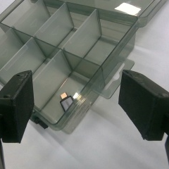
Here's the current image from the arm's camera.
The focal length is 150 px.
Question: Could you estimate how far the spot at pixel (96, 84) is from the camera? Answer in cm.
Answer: 13.5 centimetres

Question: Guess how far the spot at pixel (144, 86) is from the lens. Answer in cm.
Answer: 7.9 centimetres

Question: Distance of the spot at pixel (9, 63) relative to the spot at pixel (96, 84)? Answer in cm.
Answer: 10.4 centimetres

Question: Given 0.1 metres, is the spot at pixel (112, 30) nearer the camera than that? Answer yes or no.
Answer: No

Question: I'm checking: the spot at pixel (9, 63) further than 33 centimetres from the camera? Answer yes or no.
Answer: No

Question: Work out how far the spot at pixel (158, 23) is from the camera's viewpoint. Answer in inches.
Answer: 7.9 inches

